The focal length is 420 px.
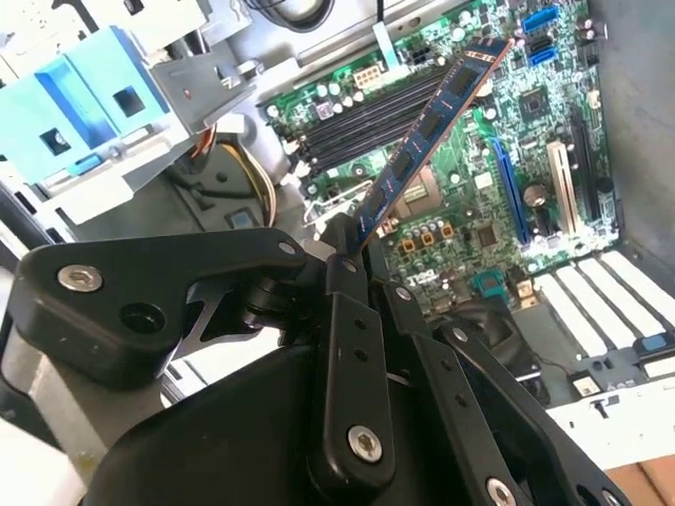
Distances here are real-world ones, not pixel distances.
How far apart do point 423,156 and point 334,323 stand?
0.233 ft

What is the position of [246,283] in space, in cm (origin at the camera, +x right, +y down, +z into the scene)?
(-2.2, 0.7, 10.1)

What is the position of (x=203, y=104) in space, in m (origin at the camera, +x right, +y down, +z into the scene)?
(-0.073, -0.080, 0.226)

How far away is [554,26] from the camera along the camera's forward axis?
0.979 feet

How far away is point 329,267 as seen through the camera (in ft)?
0.375

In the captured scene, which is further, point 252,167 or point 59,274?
point 252,167

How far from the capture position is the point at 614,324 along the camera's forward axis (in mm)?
319

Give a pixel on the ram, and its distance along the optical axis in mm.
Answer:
[427,127], 139 mm

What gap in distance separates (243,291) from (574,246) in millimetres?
373

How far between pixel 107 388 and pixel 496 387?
82mm

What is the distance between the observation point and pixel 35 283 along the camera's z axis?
0.209 ft

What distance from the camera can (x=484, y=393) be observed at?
9.9 cm

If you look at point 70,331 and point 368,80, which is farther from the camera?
point 368,80

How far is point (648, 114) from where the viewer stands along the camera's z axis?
0.281 metres

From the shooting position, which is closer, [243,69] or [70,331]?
[70,331]

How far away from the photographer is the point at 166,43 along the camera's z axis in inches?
7.03

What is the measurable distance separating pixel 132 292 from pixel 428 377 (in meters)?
0.058

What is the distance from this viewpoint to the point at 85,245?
76mm
